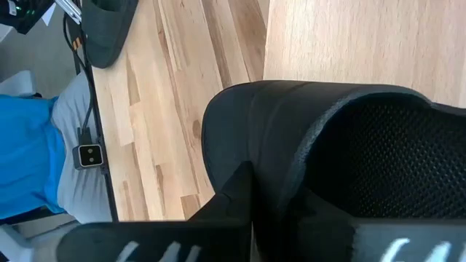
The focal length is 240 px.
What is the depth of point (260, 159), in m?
0.094
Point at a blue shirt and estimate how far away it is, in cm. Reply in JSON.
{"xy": [31, 139], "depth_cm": 72.4}
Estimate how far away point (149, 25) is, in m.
0.413
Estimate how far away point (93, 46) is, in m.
0.459
